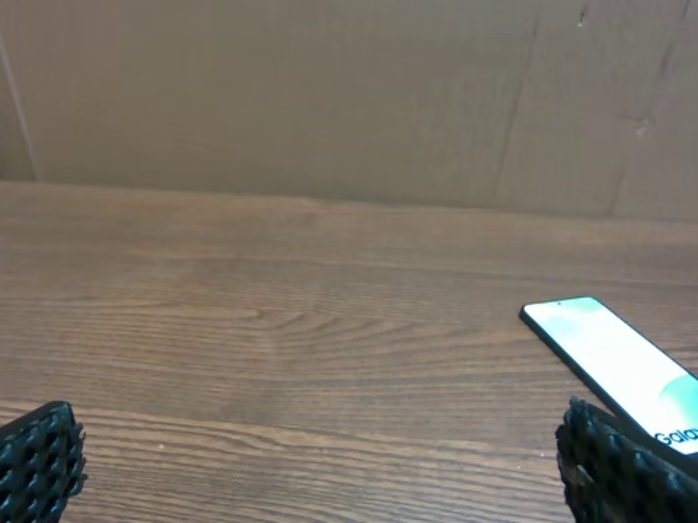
The phone sits 0.332 m from the gripper's fingertips.
